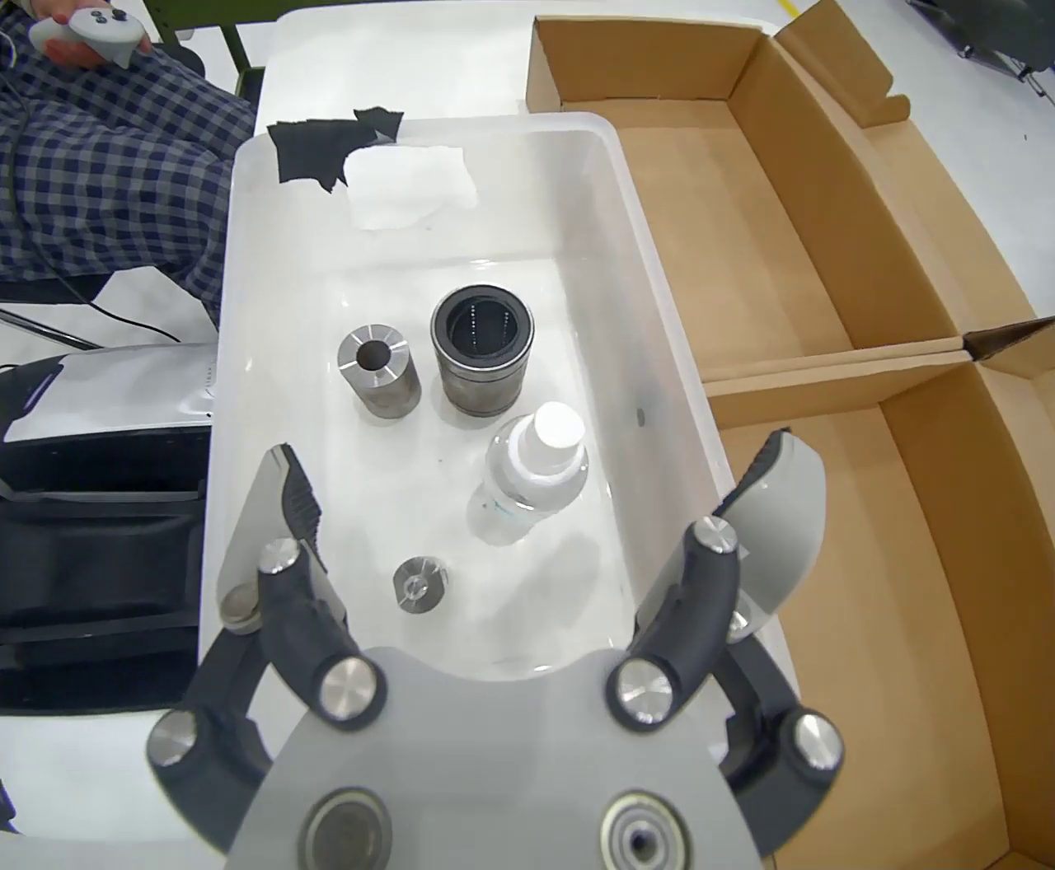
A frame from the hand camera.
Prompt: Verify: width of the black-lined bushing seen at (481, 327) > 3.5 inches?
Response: no

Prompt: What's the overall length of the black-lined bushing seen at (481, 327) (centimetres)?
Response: 7.4 centimetres

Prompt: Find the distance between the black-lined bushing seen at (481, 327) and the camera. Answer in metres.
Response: 0.219 metres

